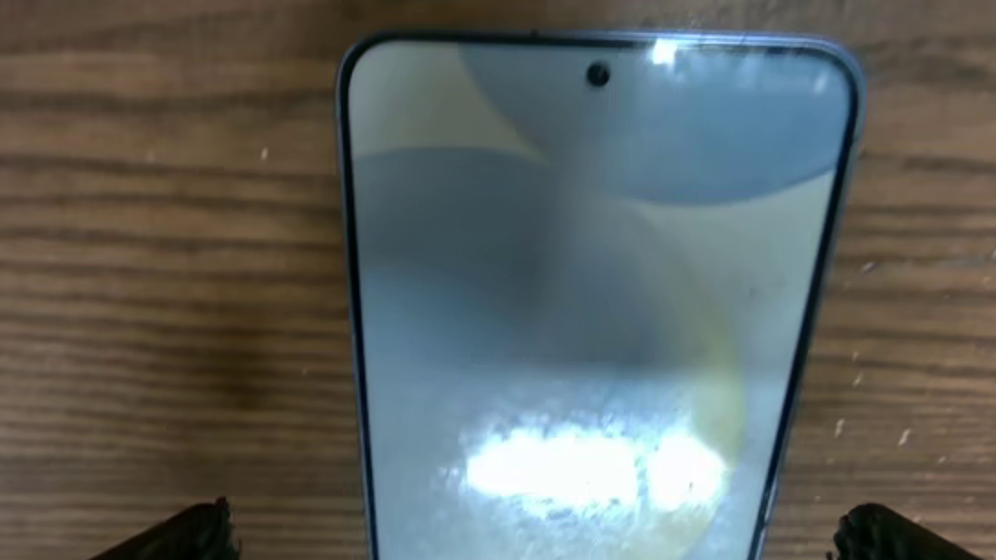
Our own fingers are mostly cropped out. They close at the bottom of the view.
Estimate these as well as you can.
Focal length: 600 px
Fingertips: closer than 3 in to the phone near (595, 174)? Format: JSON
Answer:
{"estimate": true}
